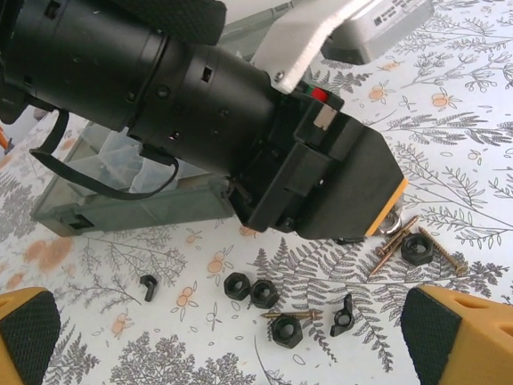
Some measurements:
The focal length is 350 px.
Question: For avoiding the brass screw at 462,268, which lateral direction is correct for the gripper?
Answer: left

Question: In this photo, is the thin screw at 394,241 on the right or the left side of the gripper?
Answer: right

